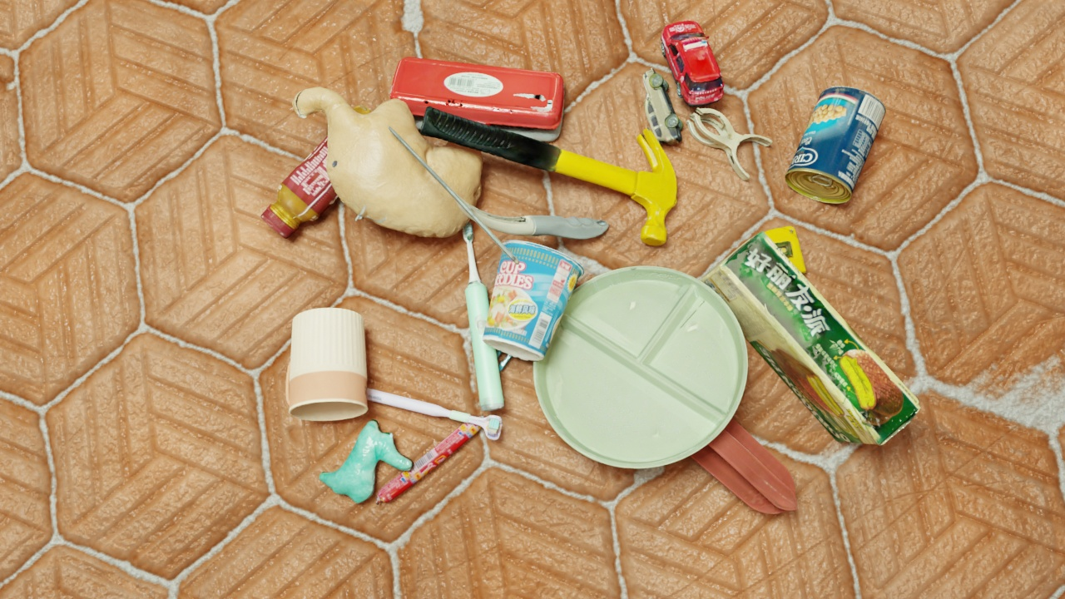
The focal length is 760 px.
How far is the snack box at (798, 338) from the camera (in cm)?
81.4
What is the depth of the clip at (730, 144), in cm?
89.0
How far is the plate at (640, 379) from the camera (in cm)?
82.6
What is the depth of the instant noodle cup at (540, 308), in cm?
83.2
